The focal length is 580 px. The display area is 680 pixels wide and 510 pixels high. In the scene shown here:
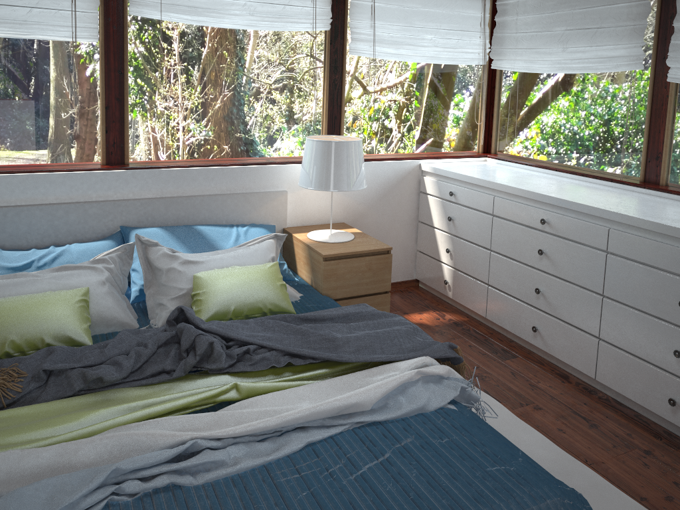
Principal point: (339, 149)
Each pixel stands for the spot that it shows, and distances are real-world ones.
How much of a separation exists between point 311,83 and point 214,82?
25.1 inches

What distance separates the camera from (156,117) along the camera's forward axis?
3343 millimetres

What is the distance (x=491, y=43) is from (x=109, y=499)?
3744 mm

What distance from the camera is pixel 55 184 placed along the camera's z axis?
3.02 m

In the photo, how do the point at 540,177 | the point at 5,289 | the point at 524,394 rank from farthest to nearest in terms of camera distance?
1. the point at 540,177
2. the point at 524,394
3. the point at 5,289

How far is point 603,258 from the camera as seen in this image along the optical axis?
2711mm

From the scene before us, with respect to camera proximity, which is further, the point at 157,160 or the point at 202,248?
the point at 157,160

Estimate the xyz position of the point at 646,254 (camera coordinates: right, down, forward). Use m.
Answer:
(1.33, 0.45, 2.51)

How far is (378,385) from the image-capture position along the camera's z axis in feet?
6.42

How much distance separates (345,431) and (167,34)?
2353mm

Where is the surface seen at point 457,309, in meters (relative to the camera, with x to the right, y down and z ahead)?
(0.76, 1.03, 3.72)

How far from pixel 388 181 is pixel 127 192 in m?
1.68

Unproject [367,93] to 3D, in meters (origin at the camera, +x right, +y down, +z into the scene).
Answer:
(0.19, -0.38, 3.94)

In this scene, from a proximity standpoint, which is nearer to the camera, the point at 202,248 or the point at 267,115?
the point at 202,248

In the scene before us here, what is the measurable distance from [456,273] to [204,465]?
2337 millimetres

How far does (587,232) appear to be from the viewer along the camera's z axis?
279 cm

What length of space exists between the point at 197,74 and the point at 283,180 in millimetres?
826

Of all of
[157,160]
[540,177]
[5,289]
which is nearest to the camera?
[5,289]

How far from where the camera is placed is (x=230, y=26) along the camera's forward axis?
3.44 meters

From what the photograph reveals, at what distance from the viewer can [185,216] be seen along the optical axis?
3308 mm

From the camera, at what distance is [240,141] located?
11.8ft

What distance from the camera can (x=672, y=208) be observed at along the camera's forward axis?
9.13ft

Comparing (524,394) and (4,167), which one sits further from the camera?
(4,167)
